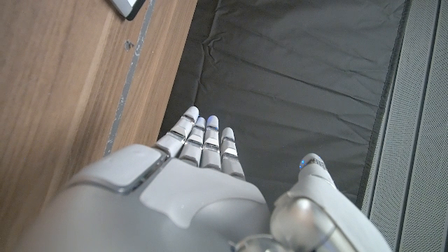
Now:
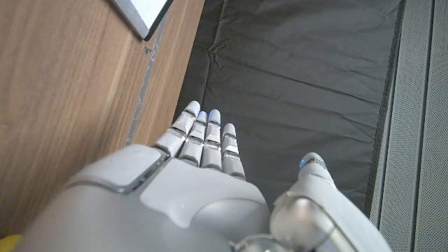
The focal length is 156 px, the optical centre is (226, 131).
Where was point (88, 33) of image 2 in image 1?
[48, 29]
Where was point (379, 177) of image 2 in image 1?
[372, 177]
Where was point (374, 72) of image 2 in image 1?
[373, 73]
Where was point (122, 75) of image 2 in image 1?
[98, 74]
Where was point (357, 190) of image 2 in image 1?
[349, 192]
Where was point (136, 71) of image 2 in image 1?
[117, 68]
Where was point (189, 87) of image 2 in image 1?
[182, 82]
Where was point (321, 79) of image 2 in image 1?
[320, 78]
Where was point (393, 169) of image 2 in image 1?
[385, 172]
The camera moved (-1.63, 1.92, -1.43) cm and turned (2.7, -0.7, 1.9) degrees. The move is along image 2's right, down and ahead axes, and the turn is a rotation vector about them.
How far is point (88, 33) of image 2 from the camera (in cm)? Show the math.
Same point in image 1: (48, 29)
Lens distortion: small, but non-square pixels can throw off triangulation
Depth by eye ≈ 14.6 cm
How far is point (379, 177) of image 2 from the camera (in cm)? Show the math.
Same point in image 1: (372, 177)
Lens distortion: small
With the camera's turn undone = (372, 177) rotated by (-2.7, 0.7, -1.9) degrees = (379, 181)
Parallax in y = 181 - 177 = 4 px, too small to triangulate
Depth by eye ≈ 118.8 cm
